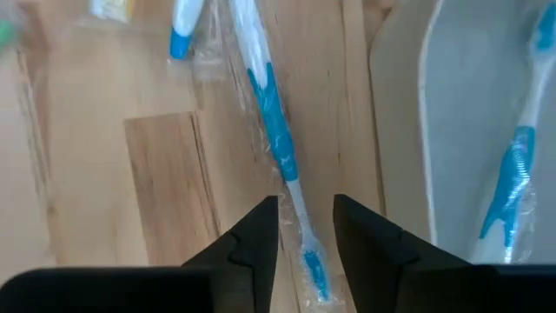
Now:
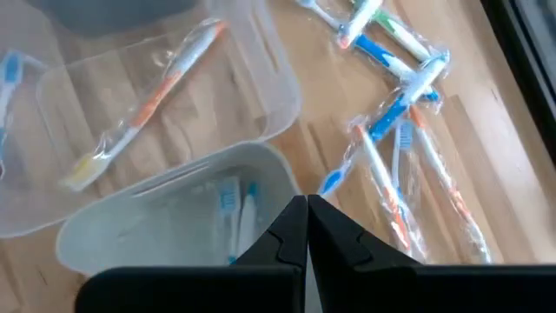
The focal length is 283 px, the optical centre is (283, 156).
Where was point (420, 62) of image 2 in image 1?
out of view
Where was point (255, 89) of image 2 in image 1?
out of view
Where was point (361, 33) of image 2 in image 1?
out of view
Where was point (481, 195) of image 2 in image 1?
out of view
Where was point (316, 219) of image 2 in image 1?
on the gripper
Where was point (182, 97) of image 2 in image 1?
out of view
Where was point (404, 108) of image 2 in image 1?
out of view
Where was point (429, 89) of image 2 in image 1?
out of view
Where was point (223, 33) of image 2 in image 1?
out of view
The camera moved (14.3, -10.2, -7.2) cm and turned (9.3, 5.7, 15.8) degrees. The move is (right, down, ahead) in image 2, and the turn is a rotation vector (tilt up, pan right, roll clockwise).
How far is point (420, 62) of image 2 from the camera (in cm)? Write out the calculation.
In image 1: out of view, so can't triangulate
Depth by eye ≈ 27.5 cm
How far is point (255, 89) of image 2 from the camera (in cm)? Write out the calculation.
In image 1: out of view, so can't triangulate
Depth by eye ≈ 25.4 cm
